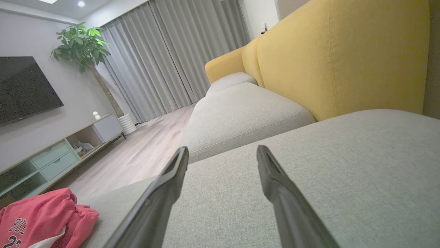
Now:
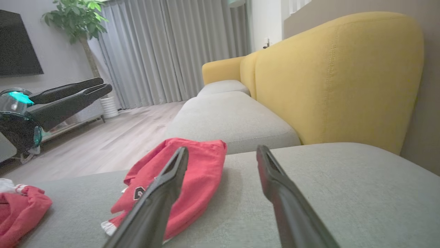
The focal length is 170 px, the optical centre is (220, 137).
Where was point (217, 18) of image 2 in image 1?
[210, 15]
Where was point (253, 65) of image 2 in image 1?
[255, 53]
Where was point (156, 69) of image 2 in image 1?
[162, 79]
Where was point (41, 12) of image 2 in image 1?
[49, 50]
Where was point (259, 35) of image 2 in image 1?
[255, 22]
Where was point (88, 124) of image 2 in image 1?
[112, 143]
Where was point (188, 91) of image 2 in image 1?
[196, 93]
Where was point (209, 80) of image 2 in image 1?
[214, 78]
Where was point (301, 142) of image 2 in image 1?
[316, 119]
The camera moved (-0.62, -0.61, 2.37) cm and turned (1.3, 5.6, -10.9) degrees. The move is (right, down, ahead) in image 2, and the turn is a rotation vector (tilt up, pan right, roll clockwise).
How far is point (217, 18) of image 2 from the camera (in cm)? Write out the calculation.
Same point in image 1: (210, 15)
Lens distortion: small
With the camera's turn undone = (210, 15) rotated by (-1.3, -5.6, 10.9) degrees = (216, 19)
Disparity in x = 216 - 217 = -1 px, too small to triangulate
Estimated depth ~ 310.8 cm
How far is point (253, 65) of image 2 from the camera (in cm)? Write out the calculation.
Same point in image 1: (255, 53)
Lens distortion: small
With the camera's turn undone = (255, 53) rotated by (-1.3, -5.6, 10.9) degrees = (252, 66)
Disparity in x = 252 - 253 = -1 px, too small to triangulate
Estimated depth ~ 153.8 cm
